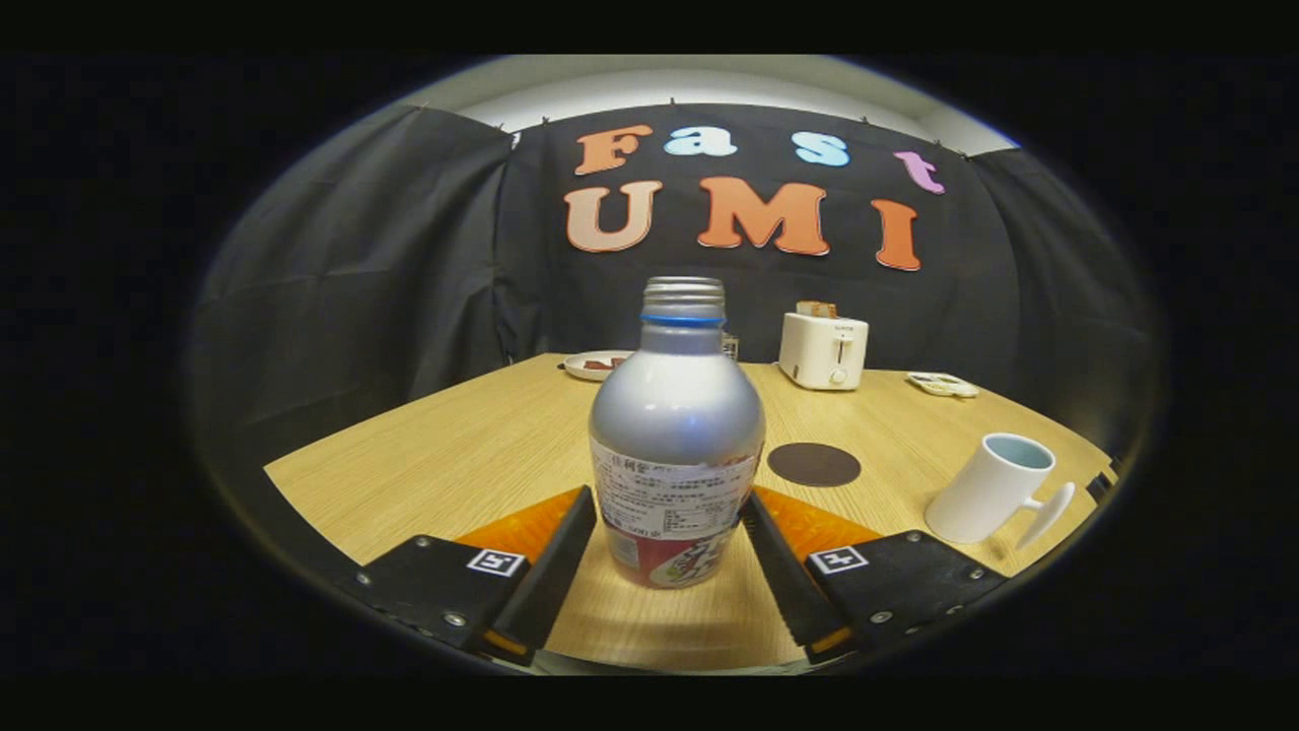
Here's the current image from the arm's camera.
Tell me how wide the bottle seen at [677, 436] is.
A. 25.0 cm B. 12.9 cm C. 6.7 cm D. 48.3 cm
C
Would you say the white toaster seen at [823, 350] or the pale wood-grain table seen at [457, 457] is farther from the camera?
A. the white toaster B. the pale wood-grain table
A
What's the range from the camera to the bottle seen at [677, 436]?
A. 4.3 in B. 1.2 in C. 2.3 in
A
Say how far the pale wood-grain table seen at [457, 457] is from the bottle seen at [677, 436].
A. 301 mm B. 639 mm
A
